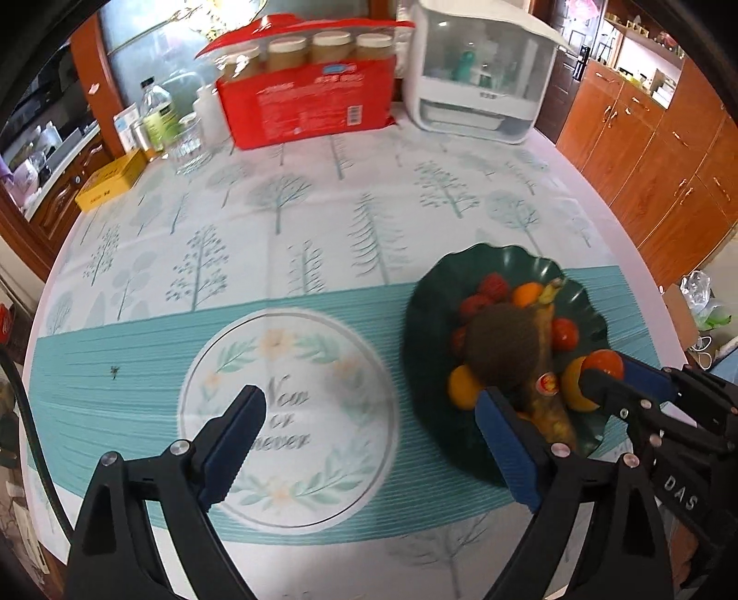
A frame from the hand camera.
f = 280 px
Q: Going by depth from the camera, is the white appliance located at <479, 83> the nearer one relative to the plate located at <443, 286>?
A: Nope.
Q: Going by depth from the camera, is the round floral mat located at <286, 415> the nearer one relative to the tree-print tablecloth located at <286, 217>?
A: Yep.
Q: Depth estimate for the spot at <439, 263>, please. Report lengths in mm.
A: It's 261mm away.
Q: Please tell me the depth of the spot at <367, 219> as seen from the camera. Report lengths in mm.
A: Close to 324mm.
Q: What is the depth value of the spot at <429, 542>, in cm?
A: Close to 17.1cm.
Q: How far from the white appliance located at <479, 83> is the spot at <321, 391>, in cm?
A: Somewhere around 52.4cm.
